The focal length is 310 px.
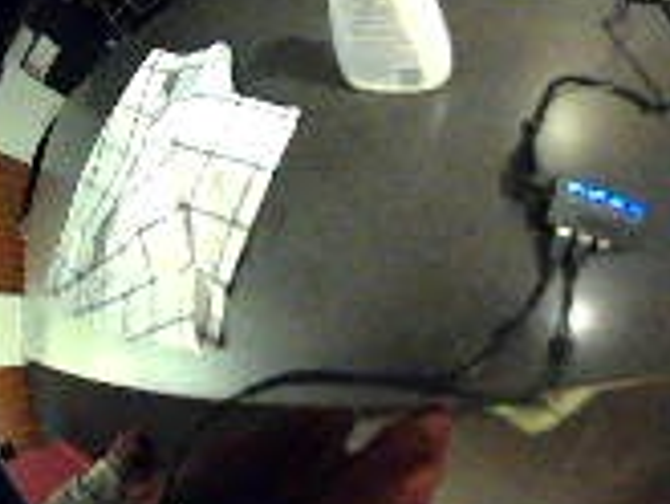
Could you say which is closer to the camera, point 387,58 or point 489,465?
point 387,58

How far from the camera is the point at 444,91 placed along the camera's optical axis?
10.10 inches

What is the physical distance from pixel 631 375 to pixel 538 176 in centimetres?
19.7

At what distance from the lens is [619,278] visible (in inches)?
7.11

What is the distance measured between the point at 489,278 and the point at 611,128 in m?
0.193

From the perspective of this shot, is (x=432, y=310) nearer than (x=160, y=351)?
Yes

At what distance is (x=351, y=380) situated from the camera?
238mm

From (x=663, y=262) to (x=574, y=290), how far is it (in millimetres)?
99

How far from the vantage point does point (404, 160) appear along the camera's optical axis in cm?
26.0

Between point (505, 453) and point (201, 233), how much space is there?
51.87 inches

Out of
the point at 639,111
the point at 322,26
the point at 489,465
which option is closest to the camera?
the point at 639,111

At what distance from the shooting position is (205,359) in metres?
0.307

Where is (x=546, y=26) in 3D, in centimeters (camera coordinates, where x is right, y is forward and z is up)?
(20.2, 23.1, 25.5)

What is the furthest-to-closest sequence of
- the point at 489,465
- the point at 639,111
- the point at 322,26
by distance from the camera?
the point at 489,465 → the point at 322,26 → the point at 639,111

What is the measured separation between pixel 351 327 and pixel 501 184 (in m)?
0.175

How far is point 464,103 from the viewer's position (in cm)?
24.8

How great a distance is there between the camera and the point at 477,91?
0.246m

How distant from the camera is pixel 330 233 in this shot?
274mm

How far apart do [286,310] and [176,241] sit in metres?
0.144

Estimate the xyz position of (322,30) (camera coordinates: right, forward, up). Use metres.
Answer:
(-0.030, 0.319, 0.255)

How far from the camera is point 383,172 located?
0.265 metres

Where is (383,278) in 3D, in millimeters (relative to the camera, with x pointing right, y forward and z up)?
(39, 252, -22)
